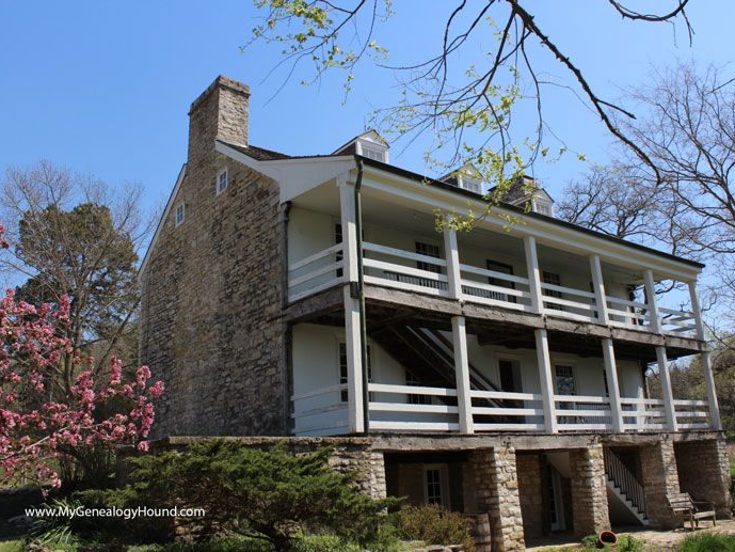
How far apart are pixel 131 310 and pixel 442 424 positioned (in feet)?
58.9

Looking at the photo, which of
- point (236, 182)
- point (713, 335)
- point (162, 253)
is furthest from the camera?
point (713, 335)

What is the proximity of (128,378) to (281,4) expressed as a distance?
25320 mm

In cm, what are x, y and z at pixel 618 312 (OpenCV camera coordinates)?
(669, 97, 1702)

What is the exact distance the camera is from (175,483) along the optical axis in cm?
710

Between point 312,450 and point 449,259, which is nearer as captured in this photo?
point 312,450

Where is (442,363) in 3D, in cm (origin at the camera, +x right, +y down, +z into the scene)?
(168, 197, 1445)

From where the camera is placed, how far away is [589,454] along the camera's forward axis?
46.4 ft

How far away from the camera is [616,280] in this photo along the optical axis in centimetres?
2116

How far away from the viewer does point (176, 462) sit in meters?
7.06

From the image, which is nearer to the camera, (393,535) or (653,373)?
(393,535)

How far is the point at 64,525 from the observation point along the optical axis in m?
9.88

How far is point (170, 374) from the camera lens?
17.6 meters

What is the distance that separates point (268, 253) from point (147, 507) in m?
7.67

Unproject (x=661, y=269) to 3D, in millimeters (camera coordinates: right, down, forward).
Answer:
(8780, -191, 18991)

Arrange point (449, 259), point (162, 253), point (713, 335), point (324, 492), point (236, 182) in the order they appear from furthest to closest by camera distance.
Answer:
1. point (713, 335)
2. point (162, 253)
3. point (236, 182)
4. point (449, 259)
5. point (324, 492)

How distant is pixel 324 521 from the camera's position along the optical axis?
725cm

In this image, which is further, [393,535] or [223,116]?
[223,116]

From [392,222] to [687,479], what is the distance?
1153 cm

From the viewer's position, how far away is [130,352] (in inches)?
1118

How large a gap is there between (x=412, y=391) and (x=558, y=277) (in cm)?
947

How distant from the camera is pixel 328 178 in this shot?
12.6 metres

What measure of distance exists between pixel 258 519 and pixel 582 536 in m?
8.93
